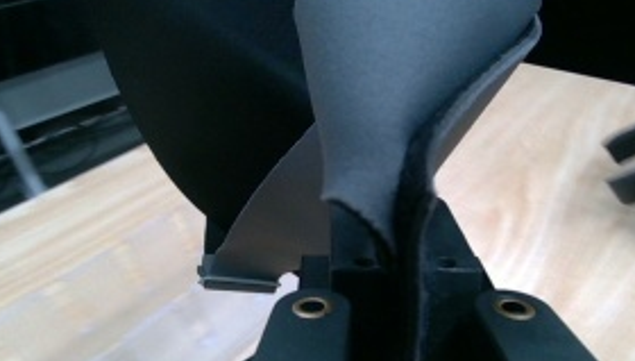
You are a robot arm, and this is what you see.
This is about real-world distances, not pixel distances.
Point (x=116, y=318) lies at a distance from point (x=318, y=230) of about 0.20 metres.
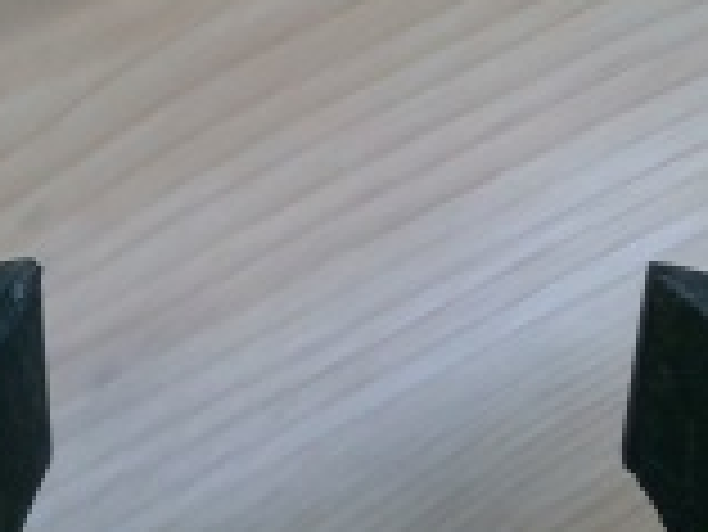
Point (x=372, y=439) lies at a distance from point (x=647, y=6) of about 0.09 metres.
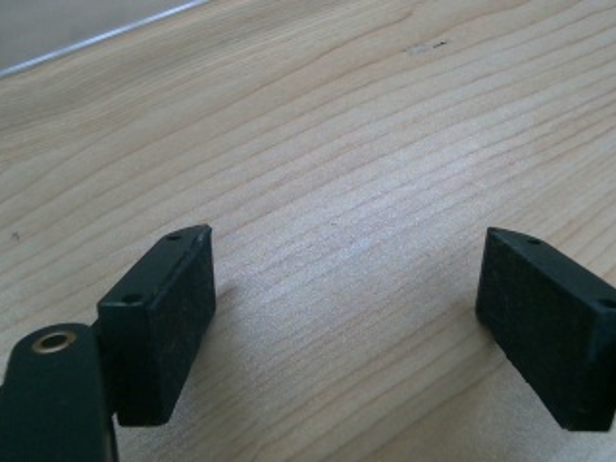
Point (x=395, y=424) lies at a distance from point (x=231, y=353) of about 0.04 metres.
